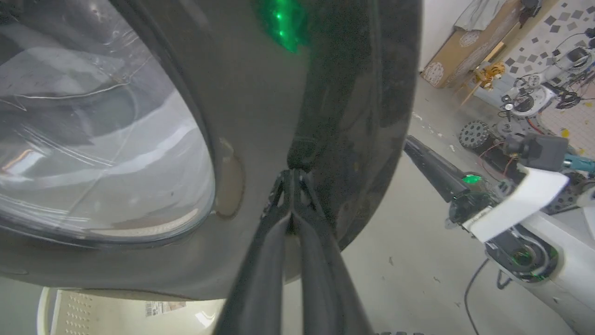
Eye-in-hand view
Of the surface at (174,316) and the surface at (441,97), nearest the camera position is the surface at (174,316).
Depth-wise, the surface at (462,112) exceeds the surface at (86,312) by one hundred seventy centimetres.
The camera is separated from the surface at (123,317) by forty-three centimetres.
